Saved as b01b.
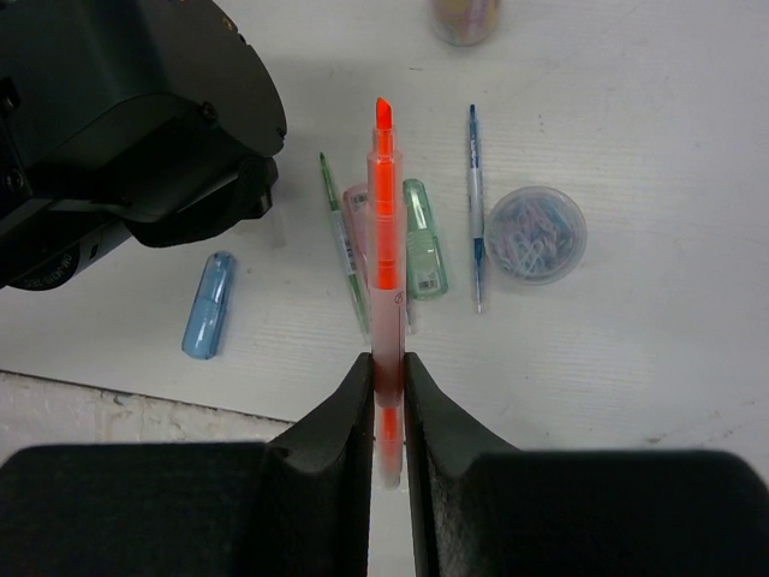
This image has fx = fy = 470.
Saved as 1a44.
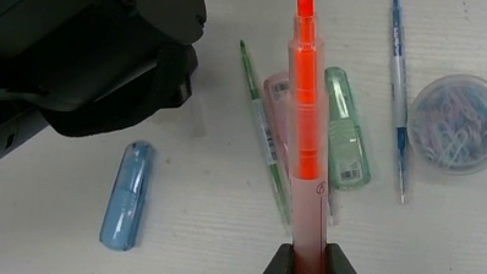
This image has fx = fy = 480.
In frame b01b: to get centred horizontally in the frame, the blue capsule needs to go right.
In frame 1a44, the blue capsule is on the left.
